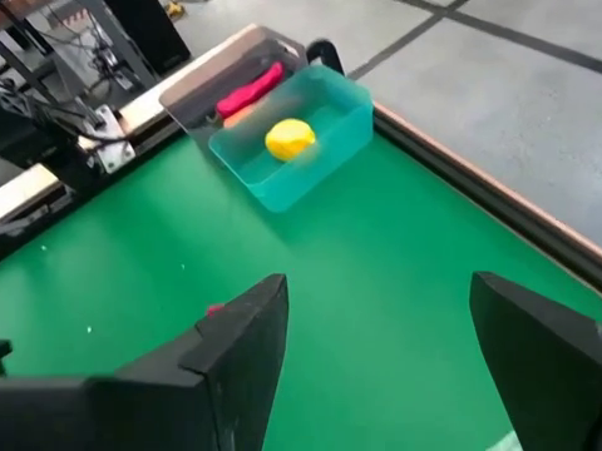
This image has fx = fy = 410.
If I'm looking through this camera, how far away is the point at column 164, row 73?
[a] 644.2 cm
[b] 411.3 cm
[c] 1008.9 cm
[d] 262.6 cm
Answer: [d]
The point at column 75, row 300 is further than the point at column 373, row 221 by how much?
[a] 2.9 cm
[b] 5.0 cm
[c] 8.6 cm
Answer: [c]
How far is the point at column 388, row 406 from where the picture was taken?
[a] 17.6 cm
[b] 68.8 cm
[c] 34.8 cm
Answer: [c]
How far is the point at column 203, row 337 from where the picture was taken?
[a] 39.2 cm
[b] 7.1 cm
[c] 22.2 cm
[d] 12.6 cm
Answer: [b]
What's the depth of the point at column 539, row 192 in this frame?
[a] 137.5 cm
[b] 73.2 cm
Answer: [a]
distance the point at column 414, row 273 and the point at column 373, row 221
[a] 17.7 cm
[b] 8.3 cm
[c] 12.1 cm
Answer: [b]
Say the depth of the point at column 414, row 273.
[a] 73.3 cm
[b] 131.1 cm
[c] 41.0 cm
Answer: [c]
